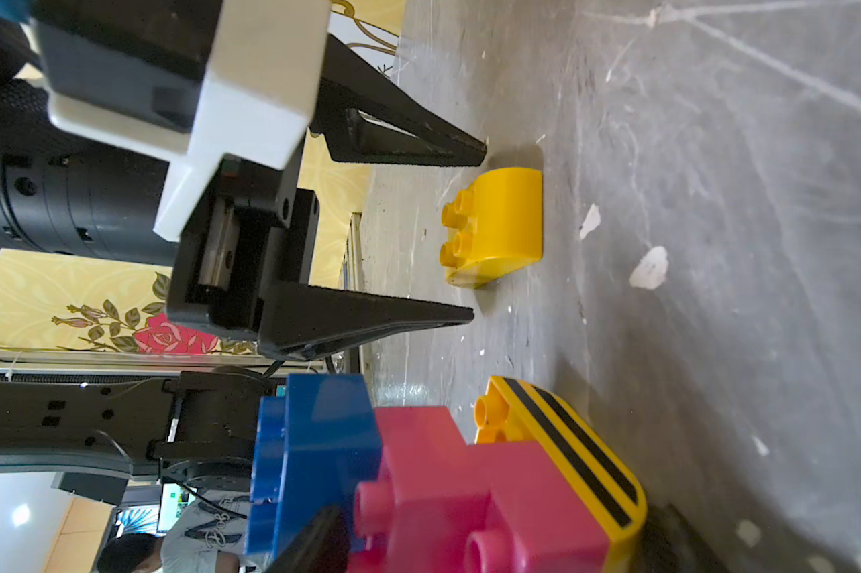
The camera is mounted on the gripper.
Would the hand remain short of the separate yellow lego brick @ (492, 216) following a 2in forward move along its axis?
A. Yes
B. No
A
